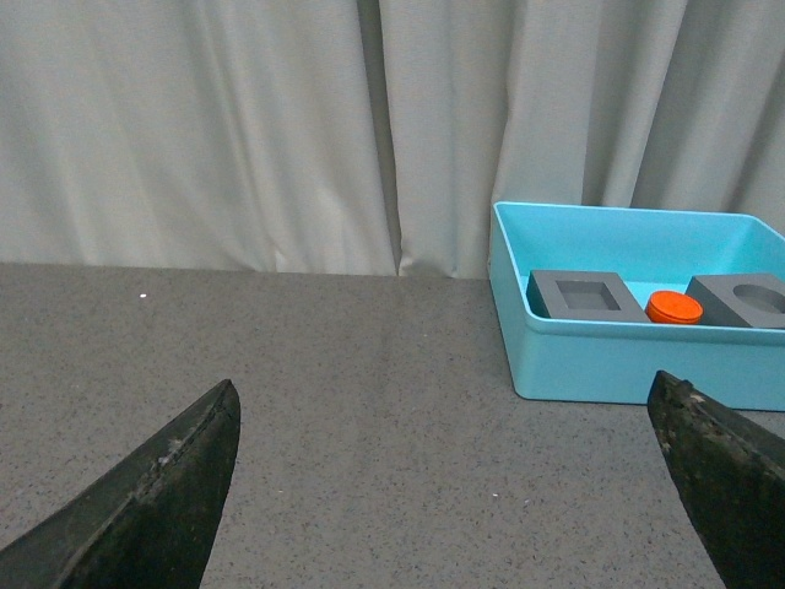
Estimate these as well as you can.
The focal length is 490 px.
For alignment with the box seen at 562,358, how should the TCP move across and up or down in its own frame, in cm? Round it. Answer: right by 14; down by 19
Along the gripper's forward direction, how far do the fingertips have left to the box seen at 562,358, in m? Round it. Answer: 0.27
